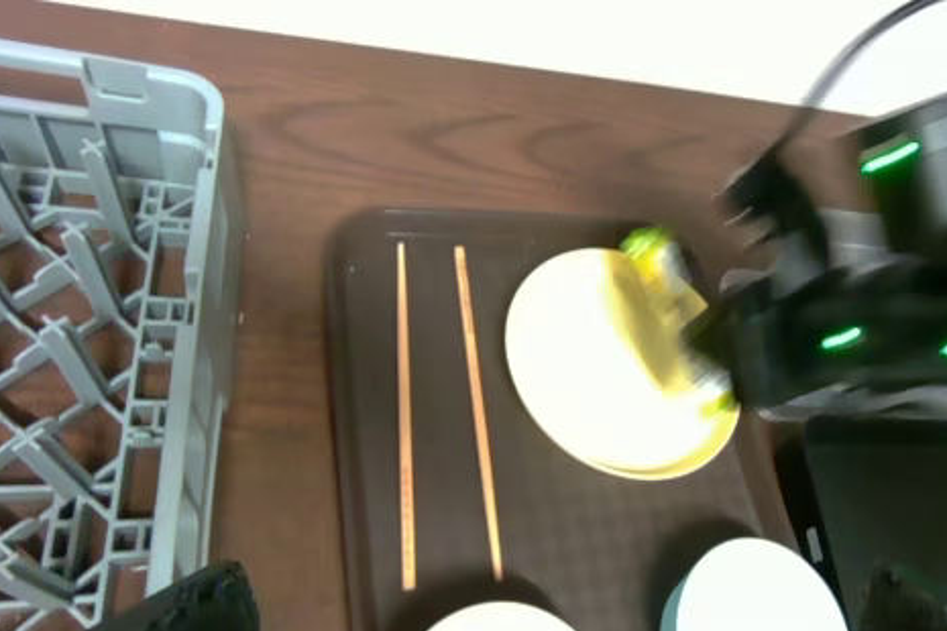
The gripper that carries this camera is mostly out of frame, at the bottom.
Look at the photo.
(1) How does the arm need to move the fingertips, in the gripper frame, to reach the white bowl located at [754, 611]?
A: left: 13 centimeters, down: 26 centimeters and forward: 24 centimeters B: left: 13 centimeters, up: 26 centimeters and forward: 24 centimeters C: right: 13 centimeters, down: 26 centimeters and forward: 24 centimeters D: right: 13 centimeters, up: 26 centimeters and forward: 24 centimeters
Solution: C
